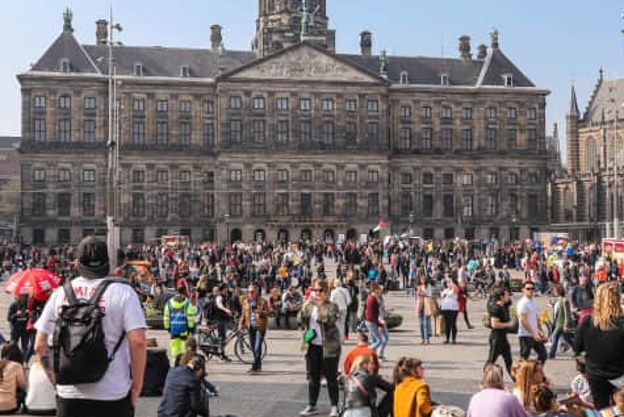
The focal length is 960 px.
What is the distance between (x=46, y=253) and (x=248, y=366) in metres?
55.7

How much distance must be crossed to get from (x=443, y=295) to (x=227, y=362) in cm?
667

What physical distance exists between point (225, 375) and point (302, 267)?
22950 mm

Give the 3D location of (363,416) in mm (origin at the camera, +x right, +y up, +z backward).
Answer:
(595, -2419, -11200)

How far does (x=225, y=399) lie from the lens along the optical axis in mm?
14409

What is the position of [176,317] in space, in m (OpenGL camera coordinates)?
(-2.52, -2.03, -17.85)

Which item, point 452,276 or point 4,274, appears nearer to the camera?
point 452,276

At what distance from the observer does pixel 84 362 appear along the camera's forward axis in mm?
5718

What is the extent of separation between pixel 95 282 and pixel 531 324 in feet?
37.7

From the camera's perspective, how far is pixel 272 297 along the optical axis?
27518mm

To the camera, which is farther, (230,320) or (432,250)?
(432,250)

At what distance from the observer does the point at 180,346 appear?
1730 centimetres

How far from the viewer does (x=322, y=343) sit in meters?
13.2

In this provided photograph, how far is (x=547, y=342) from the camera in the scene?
2170 cm

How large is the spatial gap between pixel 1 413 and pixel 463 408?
619cm

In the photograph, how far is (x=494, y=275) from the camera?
4009cm

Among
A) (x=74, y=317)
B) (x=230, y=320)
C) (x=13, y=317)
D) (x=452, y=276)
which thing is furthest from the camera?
(x=452, y=276)

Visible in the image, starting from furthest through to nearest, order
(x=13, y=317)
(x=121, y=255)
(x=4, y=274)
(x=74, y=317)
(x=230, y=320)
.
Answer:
(x=4, y=274) > (x=121, y=255) > (x=230, y=320) > (x=13, y=317) > (x=74, y=317)

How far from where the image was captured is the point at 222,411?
1326cm

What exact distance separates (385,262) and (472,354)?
27035 mm

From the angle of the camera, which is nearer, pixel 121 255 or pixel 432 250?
pixel 121 255

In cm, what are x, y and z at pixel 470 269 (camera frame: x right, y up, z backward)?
(695, -264, -4202)

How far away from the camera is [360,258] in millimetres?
48985
